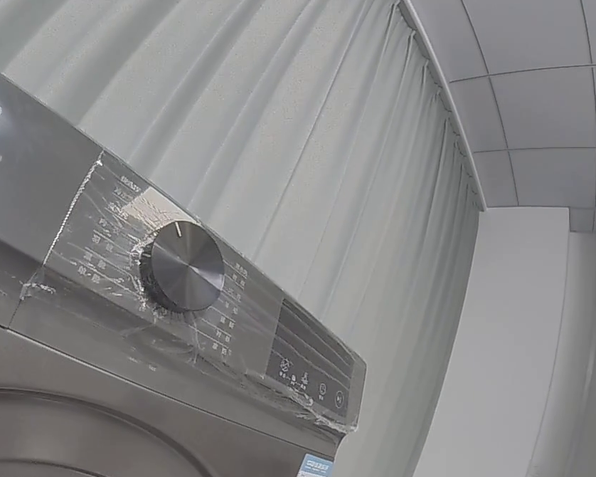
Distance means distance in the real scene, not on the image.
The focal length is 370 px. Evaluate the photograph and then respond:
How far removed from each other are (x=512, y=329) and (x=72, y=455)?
2818 mm

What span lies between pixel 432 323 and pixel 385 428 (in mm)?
728

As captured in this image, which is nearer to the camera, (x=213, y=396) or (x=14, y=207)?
(x=14, y=207)

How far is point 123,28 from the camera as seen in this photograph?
0.780 metres

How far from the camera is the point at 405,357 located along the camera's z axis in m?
1.858

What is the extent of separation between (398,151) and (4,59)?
5.301 feet

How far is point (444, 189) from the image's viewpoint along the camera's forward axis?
2.361m

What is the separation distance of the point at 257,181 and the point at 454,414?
207.9 cm

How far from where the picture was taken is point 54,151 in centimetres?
18.3

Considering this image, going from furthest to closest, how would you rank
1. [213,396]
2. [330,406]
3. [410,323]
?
1. [410,323]
2. [330,406]
3. [213,396]

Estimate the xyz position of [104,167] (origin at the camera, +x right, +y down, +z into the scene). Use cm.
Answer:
(-11.4, -4.8, 20.9)

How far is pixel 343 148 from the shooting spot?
1.452 metres

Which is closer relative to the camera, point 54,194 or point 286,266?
point 54,194

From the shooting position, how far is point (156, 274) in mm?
207

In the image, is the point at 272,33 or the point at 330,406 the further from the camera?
the point at 272,33

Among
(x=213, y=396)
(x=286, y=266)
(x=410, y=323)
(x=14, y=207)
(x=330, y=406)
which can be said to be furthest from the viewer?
(x=410, y=323)

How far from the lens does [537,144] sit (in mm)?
2435

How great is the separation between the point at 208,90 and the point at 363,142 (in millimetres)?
765

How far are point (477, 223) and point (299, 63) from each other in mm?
2314

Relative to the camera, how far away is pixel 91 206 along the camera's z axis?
0.195 m

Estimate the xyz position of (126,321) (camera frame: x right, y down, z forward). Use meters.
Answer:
(-0.102, 0.047, 0.202)

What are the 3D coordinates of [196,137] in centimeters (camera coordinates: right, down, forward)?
(-25.1, -26.9, 94.5)

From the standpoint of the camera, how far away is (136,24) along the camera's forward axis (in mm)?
819
